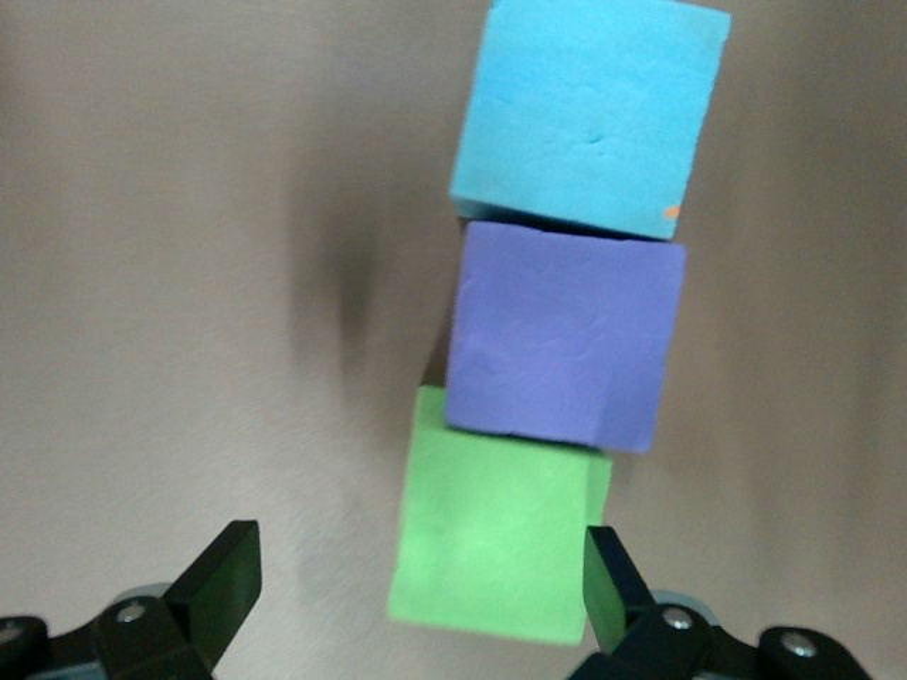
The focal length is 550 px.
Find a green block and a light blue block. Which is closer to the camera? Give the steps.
Green block: pixel (499, 509), depth ≈ 16.3 cm
Light blue block: pixel (593, 88), depth ≈ 14.2 cm
Comparison: 14.2 < 16.3
Closer to the camera: light blue block
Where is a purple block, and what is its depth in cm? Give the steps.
Position in the image: (564, 318)
Opposite edges: (454, 321), (667, 349)
Span in the image = √((667 − 454)² + (349 − 321)²) = 215 px
Physical span ≈ 6.0 cm
Distance = focal length × physical span / span in the image = 550 × 6.0 / 215 = 15.3 cm
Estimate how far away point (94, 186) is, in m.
0.192
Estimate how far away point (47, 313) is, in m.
0.198
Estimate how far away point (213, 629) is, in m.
0.122
